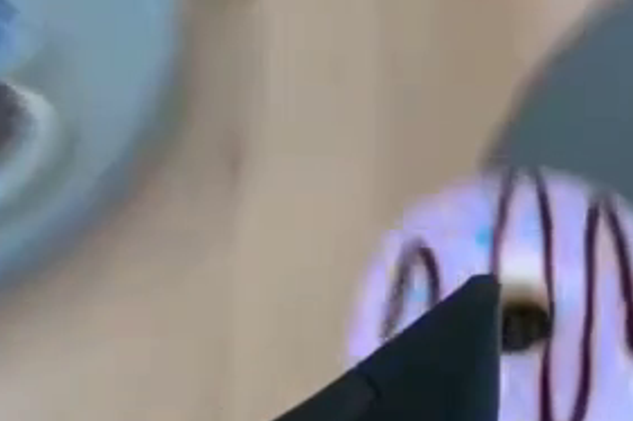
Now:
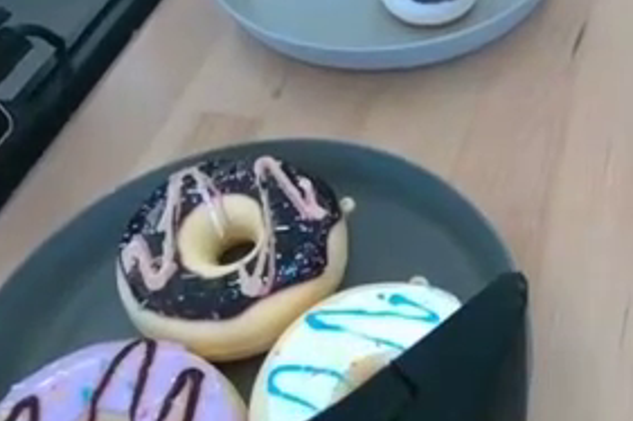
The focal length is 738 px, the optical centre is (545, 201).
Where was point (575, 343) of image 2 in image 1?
out of view
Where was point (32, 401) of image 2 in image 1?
out of view
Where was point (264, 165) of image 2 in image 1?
out of view
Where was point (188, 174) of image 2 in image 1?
out of view
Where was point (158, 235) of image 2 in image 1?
out of view
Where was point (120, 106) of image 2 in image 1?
out of view
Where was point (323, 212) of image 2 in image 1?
out of view
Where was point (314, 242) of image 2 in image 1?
out of view
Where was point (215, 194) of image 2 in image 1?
out of view
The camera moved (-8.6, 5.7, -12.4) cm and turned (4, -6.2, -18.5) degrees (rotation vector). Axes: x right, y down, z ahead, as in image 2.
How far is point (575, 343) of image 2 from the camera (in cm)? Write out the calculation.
Same point in image 1: out of view, so can't triangulate
Depth ≈ 27.4 cm
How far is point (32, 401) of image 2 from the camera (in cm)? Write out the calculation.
Same point in image 1: out of view, so can't triangulate
Depth ≈ 22.2 cm
